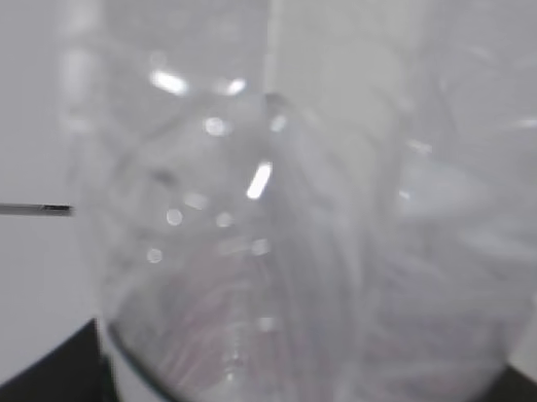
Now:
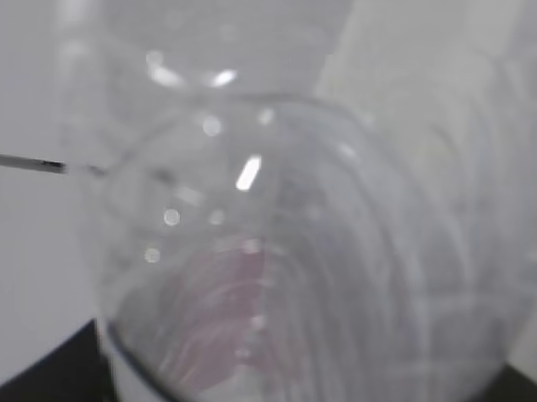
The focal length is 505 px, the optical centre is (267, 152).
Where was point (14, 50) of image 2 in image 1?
[13, 97]
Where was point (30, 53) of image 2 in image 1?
[28, 99]
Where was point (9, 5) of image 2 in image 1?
[4, 54]
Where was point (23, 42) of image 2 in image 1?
[20, 88]
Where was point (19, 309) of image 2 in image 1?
[40, 353]
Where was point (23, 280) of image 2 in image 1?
[41, 322]
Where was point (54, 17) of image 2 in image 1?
[47, 61]
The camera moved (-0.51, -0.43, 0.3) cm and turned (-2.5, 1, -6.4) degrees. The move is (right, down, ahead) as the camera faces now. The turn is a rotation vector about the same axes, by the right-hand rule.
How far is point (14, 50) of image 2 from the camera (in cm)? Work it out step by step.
Match in image 1: (13, 97)
Lens distortion: small
Corrected for the turn = (13, 97) rotated by (2.5, -1, 6.4) degrees = (9, 45)
Disparity in x = 9 − 14 = -5 px, too small to triangulate
Estimated depth ≈ 33.8 cm
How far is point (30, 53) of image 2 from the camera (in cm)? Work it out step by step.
Match in image 1: (28, 99)
Lens distortion: small
Corrected for the turn = (28, 99) rotated by (2.5, -1, 6.4) degrees = (24, 49)
Disparity in x = 24 − 30 = -6 px, too small to triangulate
Estimated depth ≈ 33.9 cm
